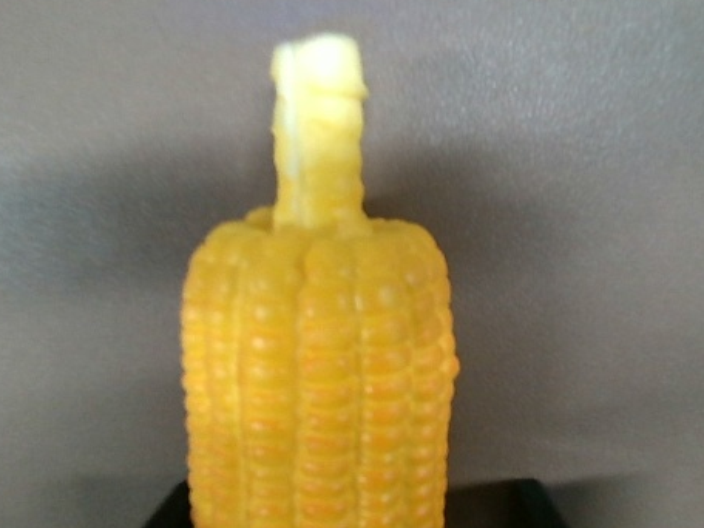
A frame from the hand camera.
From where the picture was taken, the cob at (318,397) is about 102 millimetres away.
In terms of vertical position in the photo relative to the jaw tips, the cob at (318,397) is further up.
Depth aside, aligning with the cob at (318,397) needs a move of 4 millimetres to the left and 46 millimetres up.
